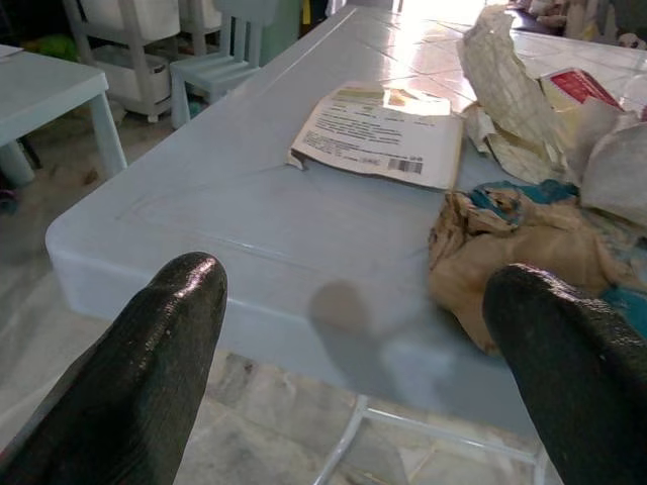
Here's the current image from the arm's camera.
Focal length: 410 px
Pixel (249, 374) — depth?
(A) 548 millimeters
(B) 914 millimeters
(C) 328 millimeters
(D) 197 millimeters
=> B
In this picture, how far from the camera is pixel (278, 294)?
(A) 183 millimeters
(B) 72 millimeters
(C) 293 millimeters
(D) 115 millimeters
=> A
Camera-to-pixel (124, 324) range?
(A) 44 millimeters
(B) 69 millimeters
=> B
What depth would a depth sensor at the camera report for pixel (577, 302)?
(A) 78 millimeters
(B) 31 millimeters
(C) 49 millimeters
(D) 124 millimeters
=> A
How far is pixel (569, 139) from where the picture was taken?
(A) 57 millimeters
(B) 96 millimeters
(C) 272 millimeters
(D) 162 millimeters
=> C
depth check: pixel (319, 142) vs pixel (256, 394), which is farther
(A) pixel (256, 394)
(B) pixel (319, 142)
=> A
Say how far pixel (577, 302) is from pixel (278, 294).
(A) 63 millimeters
(B) 127 millimeters
=> B
